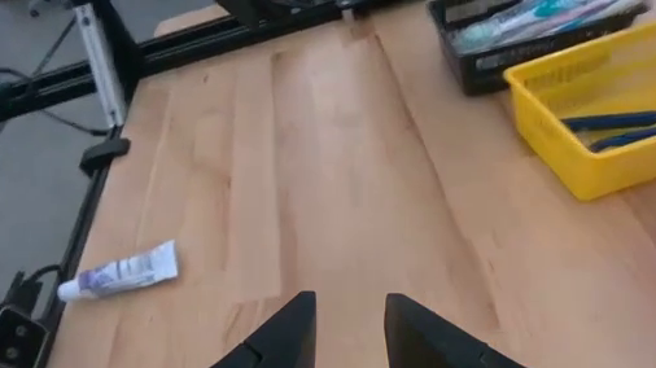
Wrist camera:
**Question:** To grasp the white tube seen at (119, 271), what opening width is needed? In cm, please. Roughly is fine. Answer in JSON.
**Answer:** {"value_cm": 3}

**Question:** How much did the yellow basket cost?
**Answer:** I can't tell from the photo

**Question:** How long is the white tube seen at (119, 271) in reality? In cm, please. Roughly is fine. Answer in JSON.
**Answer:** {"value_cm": 10}

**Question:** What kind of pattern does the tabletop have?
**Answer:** Wood grain in planks

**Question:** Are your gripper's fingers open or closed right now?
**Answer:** My gripper's fingers are open, with a gap between them.

